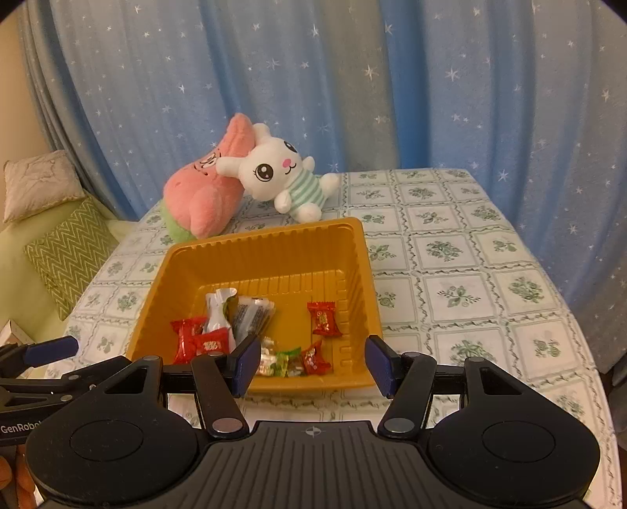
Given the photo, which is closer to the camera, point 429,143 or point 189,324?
point 189,324

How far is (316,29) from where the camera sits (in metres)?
0.495

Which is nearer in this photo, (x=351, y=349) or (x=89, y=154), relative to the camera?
(x=351, y=349)

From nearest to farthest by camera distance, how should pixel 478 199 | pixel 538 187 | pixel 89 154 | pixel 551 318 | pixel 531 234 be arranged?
pixel 551 318
pixel 478 199
pixel 538 187
pixel 531 234
pixel 89 154

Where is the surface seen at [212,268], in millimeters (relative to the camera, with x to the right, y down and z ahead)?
(-140, -4, 395)

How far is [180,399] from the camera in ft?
0.930

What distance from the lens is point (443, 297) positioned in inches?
13.08

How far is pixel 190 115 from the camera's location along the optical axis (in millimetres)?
732

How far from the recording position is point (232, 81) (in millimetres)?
683

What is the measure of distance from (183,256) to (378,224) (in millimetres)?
301

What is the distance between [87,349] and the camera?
0.356 m

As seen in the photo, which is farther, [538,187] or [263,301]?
[538,187]

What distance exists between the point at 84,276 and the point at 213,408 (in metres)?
1.255

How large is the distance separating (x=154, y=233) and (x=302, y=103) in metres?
0.465

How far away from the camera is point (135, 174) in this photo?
1.024 meters

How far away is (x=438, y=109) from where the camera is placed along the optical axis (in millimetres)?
540

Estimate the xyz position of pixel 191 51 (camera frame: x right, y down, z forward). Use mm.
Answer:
(-337, -610, 591)

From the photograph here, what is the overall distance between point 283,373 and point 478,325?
0.224 m

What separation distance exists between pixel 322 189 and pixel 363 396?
34.4 centimetres

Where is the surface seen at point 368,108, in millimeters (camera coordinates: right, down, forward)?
(113, -331, 525)

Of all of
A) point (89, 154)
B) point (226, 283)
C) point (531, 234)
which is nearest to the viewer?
point (226, 283)

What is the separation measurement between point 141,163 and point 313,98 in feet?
2.502

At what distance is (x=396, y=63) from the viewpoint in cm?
50.1
